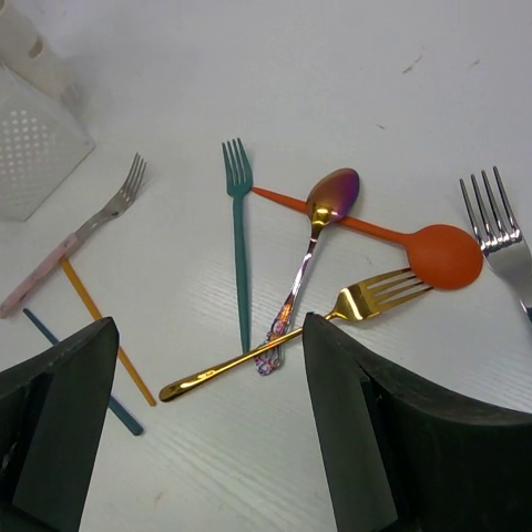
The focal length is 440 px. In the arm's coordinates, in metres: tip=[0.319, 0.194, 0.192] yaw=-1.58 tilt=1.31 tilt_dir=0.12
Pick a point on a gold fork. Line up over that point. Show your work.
Gold fork: at (364, 299)
Spot straight below the gripper: (329, 389)
Error right in the image ~ 0.033 m
Error up in the image ~ 0.050 m
Image right, in the arm's axes = (cos(yaw), sin(yaw)) = (cos(-1.58), sin(-1.58)) = (-0.009, -1.000)
Image up, in the arm's axes = (-sin(yaw), cos(yaw)) = (1.000, -0.009)
Move = error right * image right + error up * image up = 0.033 * (-0.009, -1.000) + 0.050 * (1.000, -0.009) = (0.050, -0.033) m
New position = tip + move = (0.319, 0.194) + (0.050, -0.033) = (0.369, 0.161) m
Distance to move = sqrt(0.050**2 + (-0.033)**2) = 0.060 m
Lined up to begin with (within 0.02 m)? 0.060 >= 0.02, so no
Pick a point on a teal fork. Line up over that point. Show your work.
Teal fork: at (238, 172)
Spot straight below the gripper: (329, 389)
Error right in the image ~ -0.055 m
Error up in the image ~ 0.179 m
Image right, in the arm's axes = (cos(yaw), sin(yaw)) = (cos(-1.58), sin(-1.58)) = (-0.009, -1.000)
Image up, in the arm's axes = (-sin(yaw), cos(yaw)) = (1.000, -0.009)
Move = error right * image right + error up * image up = -0.055 * (-0.009, -1.000) + 0.179 * (1.000, -0.009) = (0.179, 0.053) m
New position = tip + move = (0.319, 0.194) + (0.179, 0.053) = (0.498, 0.247) m
Distance to move = sqrt(0.179**2 + 0.053**2) = 0.187 m
Lined up to begin with (within 0.02 m)? 0.187 >= 0.02, so no
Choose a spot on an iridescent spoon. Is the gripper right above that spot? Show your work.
Iridescent spoon: at (331, 198)
Spot straight below the gripper: (329, 389)
Error right in the image ~ 0.021 m
Error up in the image ~ 0.126 m
Image right, in the arm's axes = (cos(yaw), sin(yaw)) = (cos(-1.58), sin(-1.58)) = (-0.009, -1.000)
Image up, in the arm's axes = (-sin(yaw), cos(yaw)) = (1.000, -0.009)
Move = error right * image right + error up * image up = 0.021 * (-0.009, -1.000) + 0.126 * (1.000, -0.009) = (0.126, -0.022) m
New position = tip + move = (0.319, 0.194) + (0.126, -0.022) = (0.445, 0.172) m
Distance to move = sqrt(0.126**2 + (-0.022)**2) = 0.128 m
Lined up (within 0.02 m)? 0.128 >= 0.02, so no
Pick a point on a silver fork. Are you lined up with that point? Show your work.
Silver fork: at (500, 237)
Spot straight below the gripper: (329, 389)
Error right in the image ~ 0.116 m
Error up in the image ~ 0.081 m
Image right, in the arm's axes = (cos(yaw), sin(yaw)) = (cos(-1.58), sin(-1.58)) = (-0.009, -1.000)
Image up, in the arm's axes = (-sin(yaw), cos(yaw)) = (1.000, -0.009)
Move = error right * image right + error up * image up = 0.116 * (-0.009, -1.000) + 0.081 * (1.000, -0.009) = (0.080, -0.117) m
New position = tip + move = (0.319, 0.194) + (0.080, -0.117) = (0.399, 0.077) m
Distance to move = sqrt(0.080**2 + (-0.117)**2) = 0.142 m
Lined up (within 0.02 m)? 0.142 >= 0.02, so no
